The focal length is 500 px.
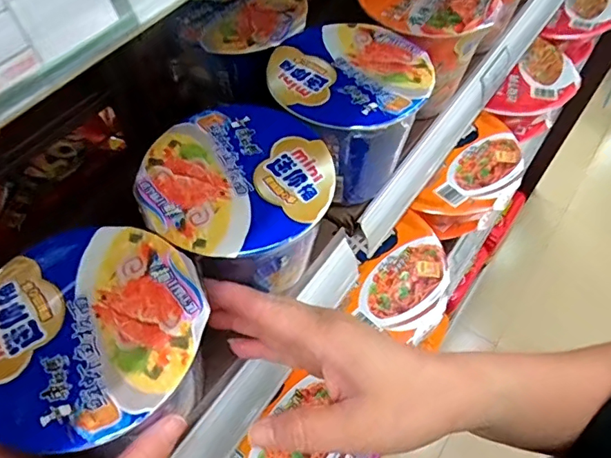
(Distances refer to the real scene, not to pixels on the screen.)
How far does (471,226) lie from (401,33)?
30.8 cm

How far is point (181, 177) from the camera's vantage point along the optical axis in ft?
0.91

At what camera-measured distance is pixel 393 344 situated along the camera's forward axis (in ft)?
0.84

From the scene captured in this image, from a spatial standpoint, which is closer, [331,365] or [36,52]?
[36,52]

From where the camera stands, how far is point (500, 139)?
1.938 ft

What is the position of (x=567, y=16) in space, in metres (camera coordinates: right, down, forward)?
(0.375, -0.304, 0.721)

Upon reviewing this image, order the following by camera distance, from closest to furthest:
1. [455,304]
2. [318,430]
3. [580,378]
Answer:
[318,430] → [580,378] → [455,304]

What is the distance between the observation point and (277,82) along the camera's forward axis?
320 millimetres

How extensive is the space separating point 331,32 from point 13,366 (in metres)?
0.28

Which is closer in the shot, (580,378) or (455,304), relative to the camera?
(580,378)

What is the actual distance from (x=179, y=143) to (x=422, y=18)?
7.73 inches

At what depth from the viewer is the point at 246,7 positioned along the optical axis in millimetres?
367

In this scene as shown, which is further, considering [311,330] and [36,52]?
[311,330]

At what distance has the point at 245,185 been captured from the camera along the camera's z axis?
275 millimetres

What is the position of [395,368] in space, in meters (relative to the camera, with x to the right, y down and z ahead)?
(0.043, 0.068, 0.244)

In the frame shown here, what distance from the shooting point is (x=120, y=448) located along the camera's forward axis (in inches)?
8.66

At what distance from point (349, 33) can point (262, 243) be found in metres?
0.18

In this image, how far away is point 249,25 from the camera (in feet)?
1.17

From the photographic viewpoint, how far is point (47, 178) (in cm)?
45.6

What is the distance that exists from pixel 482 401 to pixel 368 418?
65 millimetres

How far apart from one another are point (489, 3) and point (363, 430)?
30.7 cm

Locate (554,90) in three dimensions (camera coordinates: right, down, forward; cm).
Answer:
(31.1, -17.4, 63.1)

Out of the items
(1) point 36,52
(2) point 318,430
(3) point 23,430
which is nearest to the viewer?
(1) point 36,52
